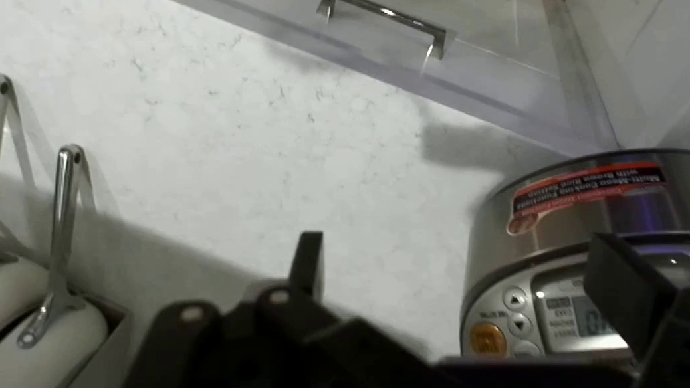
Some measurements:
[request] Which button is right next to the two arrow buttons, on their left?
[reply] The round orange button
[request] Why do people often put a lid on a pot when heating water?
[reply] A lid keeps the heat in, so the water boils sooner.
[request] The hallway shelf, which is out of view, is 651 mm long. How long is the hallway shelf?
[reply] 651 mm
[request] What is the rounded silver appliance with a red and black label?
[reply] It is a rice cooker with several cooking functions.
[request] Give the depth of the display at pixel <575, 318> relative to the camera. A rough figure will do.
[reply] Maybe 28 cm.
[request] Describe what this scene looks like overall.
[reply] The view shows a pale, speckled surface with a silver rice cooker on the right and white objects with metal handles on the left. A light panel with a shiny metal handle is at the top. Dark gripper parts reach in from the bottom edge.
[request] From the camera, how far is the point at <8, 320>? A rough figure will do.
[reply] 57 cm from the camera.
